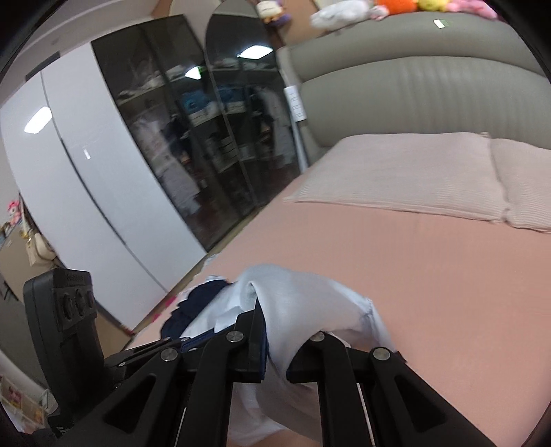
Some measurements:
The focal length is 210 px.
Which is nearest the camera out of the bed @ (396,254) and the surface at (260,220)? The bed @ (396,254)
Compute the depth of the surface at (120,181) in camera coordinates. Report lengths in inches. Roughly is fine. 36 inches
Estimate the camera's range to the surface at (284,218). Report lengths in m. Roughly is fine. 0.66 metres
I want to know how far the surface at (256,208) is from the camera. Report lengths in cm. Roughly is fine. 163 centimetres
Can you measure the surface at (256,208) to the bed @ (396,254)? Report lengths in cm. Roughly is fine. 134 centimetres
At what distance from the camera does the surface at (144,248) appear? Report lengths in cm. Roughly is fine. 107 centimetres
